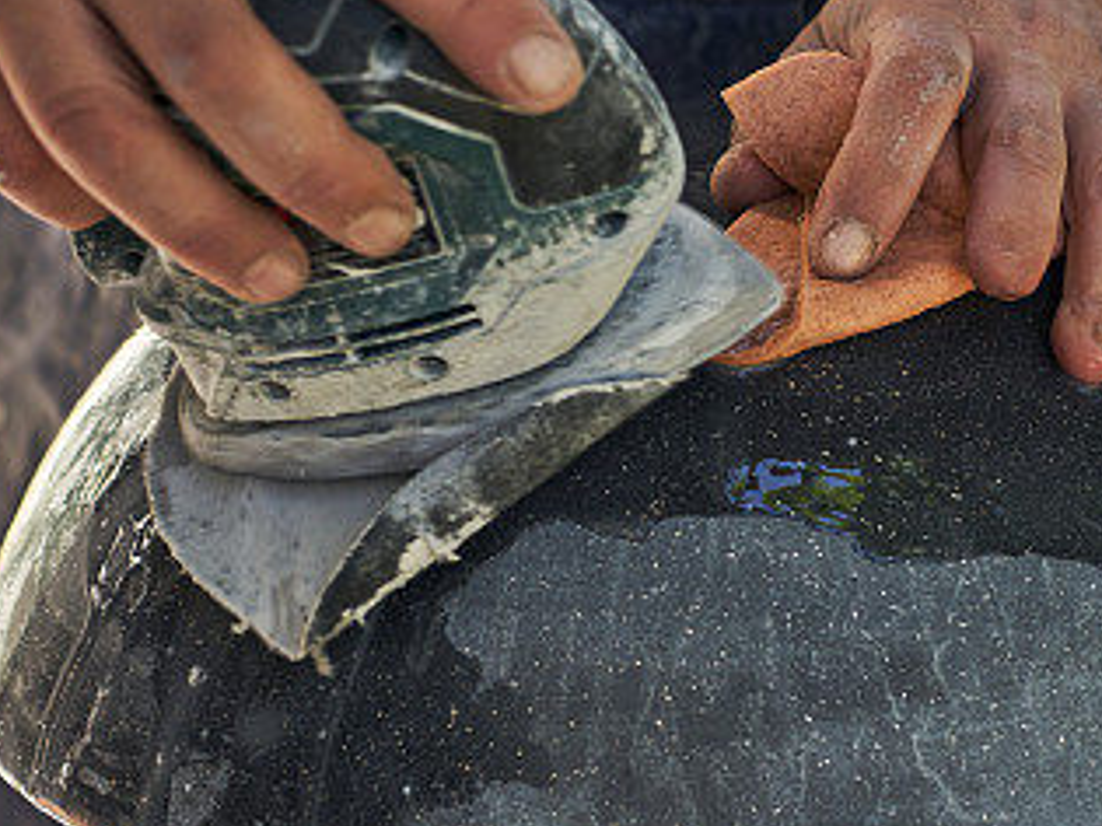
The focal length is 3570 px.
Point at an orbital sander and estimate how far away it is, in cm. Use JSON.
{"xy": [421, 327], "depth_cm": 79.1}
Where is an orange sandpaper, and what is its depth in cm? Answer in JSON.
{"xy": [778, 229], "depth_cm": 87.1}
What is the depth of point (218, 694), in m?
0.819
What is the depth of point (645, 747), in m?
0.783
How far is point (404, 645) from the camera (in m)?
0.802
